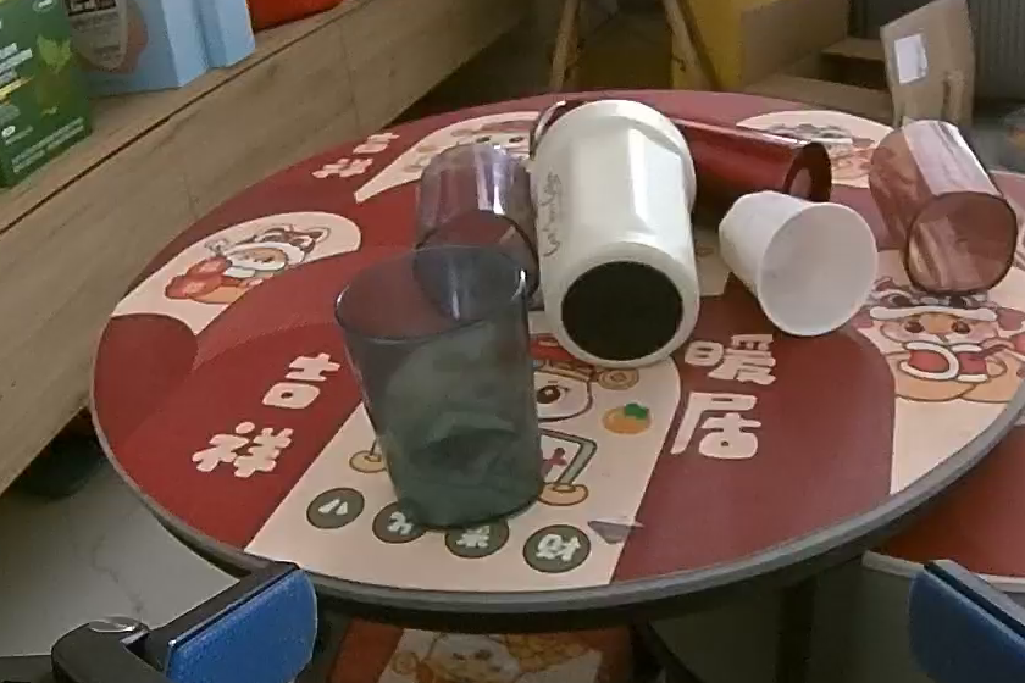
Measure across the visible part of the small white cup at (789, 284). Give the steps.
True span ~ 6.0 cm
Opposite edges: (781, 330), (806, 201)
Apparent span = sqrt((806 - 781)**2 + (330 - 201)**2) = 131 px
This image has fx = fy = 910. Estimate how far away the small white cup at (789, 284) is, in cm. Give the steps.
Distance = focal length * true span / apparent span = 910 * 6.0 / 131 = 41.7 cm
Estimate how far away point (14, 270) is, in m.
0.727
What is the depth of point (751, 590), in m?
0.311
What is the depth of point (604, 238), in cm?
37.4
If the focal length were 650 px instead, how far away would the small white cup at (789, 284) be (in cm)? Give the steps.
Distance = focal length * true span / apparent span = 650 * 6.0 / 131 = 29.8 cm
